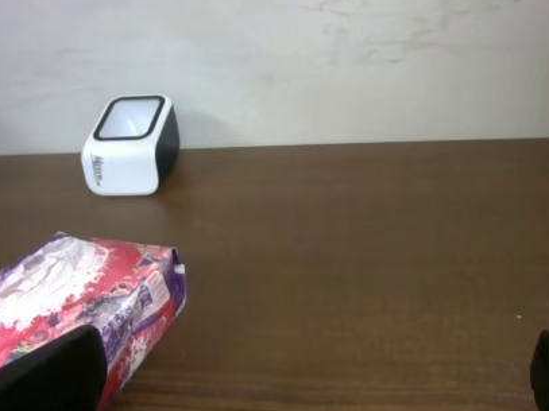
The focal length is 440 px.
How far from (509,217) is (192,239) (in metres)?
0.320

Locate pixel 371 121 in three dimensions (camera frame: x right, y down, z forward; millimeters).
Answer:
(137, -117, 601)

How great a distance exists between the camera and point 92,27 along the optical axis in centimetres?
58.7

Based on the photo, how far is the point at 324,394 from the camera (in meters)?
0.279

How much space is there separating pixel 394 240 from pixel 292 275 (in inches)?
4.16

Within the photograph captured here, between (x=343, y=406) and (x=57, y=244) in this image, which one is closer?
(x=343, y=406)

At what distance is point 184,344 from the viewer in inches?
13.00

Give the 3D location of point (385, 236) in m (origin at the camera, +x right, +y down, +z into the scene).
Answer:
(0.108, 0.030, 0.418)

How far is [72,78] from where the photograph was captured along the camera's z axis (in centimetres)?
62.9

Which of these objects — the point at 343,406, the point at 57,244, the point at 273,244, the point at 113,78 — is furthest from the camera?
the point at 113,78

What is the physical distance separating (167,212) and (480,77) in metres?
0.430

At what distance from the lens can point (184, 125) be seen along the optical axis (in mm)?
643

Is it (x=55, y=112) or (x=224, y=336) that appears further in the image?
(x=55, y=112)

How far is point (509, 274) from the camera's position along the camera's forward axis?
0.351 meters

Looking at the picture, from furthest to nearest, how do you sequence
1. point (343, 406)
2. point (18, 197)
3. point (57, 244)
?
point (18, 197)
point (57, 244)
point (343, 406)

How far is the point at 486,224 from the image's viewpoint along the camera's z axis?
41.5 centimetres

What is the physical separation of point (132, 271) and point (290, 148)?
35.7 cm

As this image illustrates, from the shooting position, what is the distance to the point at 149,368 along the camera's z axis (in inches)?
12.39

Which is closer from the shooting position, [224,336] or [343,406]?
[343,406]

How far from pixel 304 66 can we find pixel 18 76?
401 millimetres

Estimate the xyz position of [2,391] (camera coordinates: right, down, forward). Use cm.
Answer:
(-4.1, 2.8, 7.1)

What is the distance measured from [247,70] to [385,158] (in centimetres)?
21.9

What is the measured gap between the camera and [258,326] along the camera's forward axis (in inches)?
13.25
